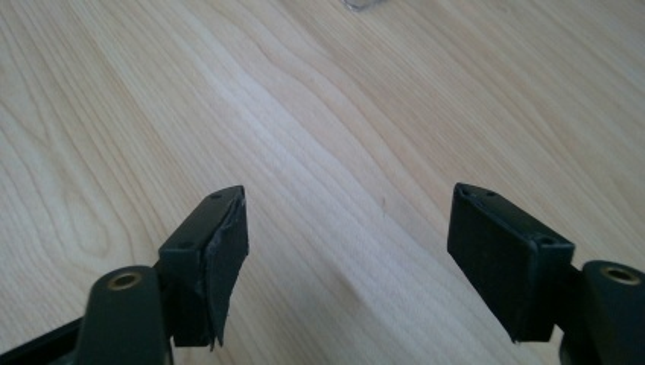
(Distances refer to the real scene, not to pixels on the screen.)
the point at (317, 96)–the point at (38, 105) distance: 12.5 centimeters.
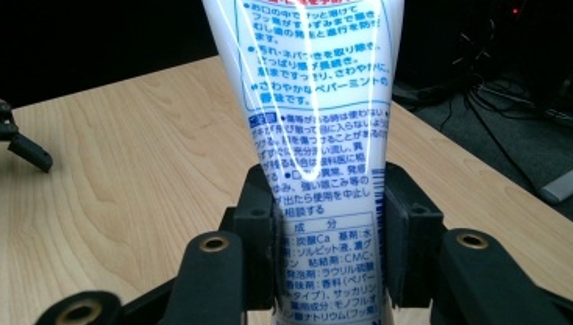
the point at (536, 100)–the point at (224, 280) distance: 193.3 centimeters.
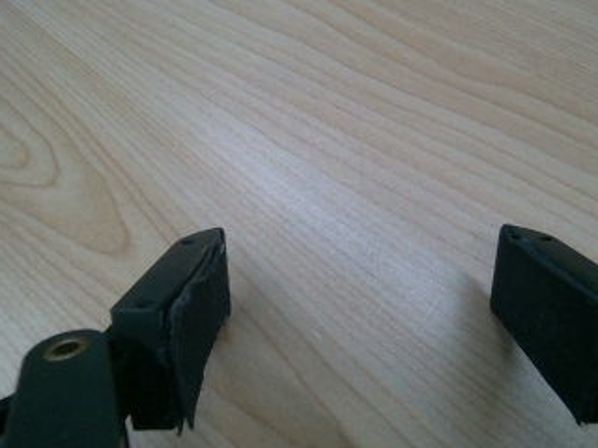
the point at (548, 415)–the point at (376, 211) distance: 6.8 centimeters.
